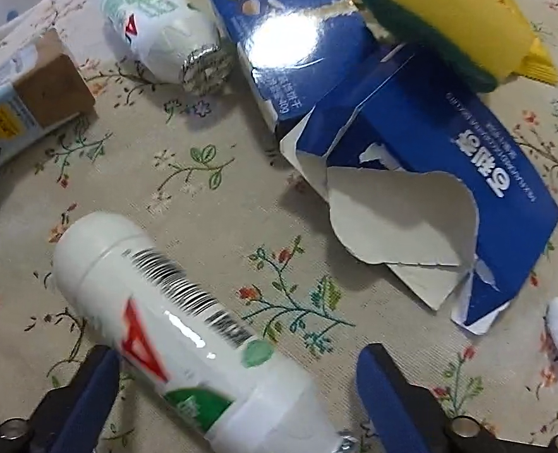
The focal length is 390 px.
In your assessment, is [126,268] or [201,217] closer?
[126,268]

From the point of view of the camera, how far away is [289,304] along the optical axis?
0.462ft

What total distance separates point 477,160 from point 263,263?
0.294 ft

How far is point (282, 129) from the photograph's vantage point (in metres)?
0.15

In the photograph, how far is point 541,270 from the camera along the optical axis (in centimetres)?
14.4

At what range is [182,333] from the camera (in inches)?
4.04

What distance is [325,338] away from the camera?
0.14 metres

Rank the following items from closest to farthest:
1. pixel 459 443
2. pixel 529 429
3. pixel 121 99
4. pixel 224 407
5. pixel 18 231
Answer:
pixel 459 443
pixel 224 407
pixel 529 429
pixel 18 231
pixel 121 99

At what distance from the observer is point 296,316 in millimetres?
139

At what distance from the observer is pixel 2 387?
0.12 meters

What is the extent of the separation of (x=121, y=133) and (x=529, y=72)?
0.23 meters

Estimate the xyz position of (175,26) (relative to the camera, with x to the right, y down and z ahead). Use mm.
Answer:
(-44, -91, 155)

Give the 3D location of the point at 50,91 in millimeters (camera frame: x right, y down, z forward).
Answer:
(-103, -64, 150)

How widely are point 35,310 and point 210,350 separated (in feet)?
0.30

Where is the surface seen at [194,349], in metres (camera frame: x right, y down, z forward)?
(-0.023, 0.033, 0.101)

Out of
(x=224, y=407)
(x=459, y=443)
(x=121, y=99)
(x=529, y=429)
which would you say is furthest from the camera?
(x=121, y=99)

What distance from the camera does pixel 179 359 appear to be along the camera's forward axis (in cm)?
9.9

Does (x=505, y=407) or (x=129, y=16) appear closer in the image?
(x=505, y=407)

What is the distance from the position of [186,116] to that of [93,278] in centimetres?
9.6

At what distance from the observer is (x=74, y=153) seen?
0.17 meters

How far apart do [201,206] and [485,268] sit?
0.369 feet

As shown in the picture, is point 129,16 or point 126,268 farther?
point 129,16
